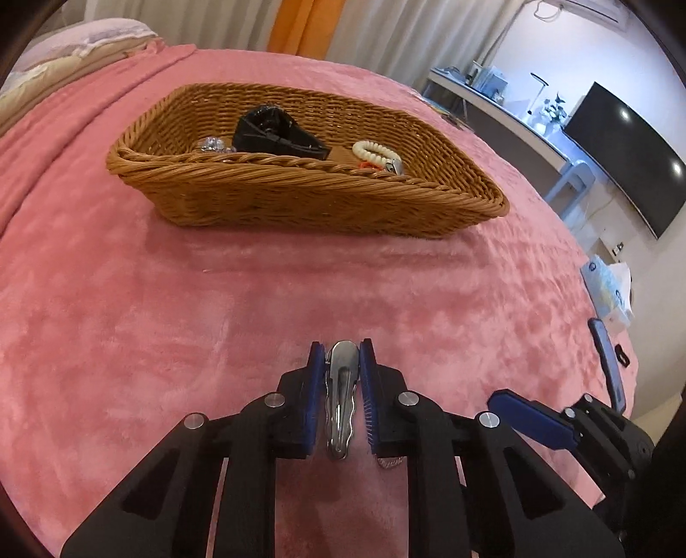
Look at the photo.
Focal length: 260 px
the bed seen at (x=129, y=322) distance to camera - 99 millimetres
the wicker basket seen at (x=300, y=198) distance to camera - 139 millimetres
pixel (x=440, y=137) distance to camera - 246 millimetres
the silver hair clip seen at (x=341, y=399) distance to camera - 109 millimetres
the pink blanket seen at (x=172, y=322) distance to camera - 109 millimetres
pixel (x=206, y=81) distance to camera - 344 millimetres
